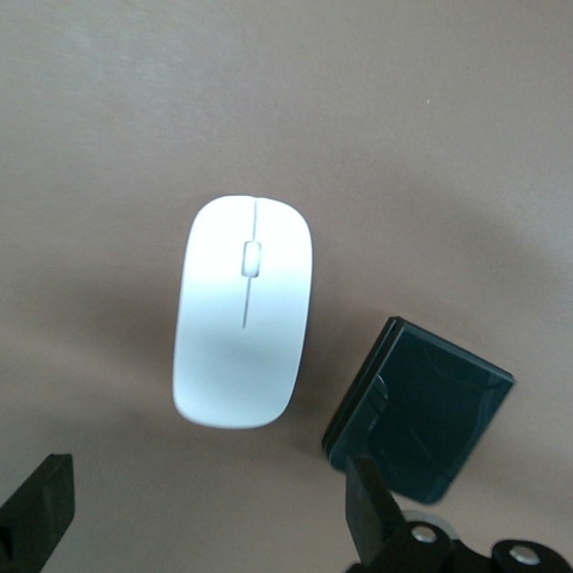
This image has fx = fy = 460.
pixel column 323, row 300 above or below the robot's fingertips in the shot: above
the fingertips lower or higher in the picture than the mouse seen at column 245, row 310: lower
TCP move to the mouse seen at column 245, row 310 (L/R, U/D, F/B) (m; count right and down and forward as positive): [0.013, -0.050, 0.046]
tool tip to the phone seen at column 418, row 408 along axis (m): 0.074
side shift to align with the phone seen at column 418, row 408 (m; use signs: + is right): 0.102
